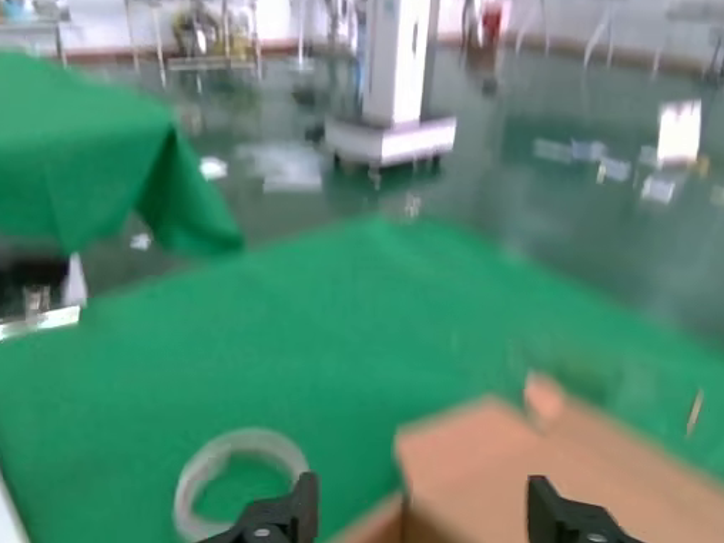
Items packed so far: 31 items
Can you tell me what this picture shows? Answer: A blurry view over a gripper's dark fingers shows a cloth-covered table with a cardboard box and a pale ring on it, in a large room with a shiny floor.
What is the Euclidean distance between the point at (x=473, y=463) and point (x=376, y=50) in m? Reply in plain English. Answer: It comes to 2.9 m.
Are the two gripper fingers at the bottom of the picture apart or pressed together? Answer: The gripper fingers are apart.
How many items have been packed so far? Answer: 31 items
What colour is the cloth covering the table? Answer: Bright green
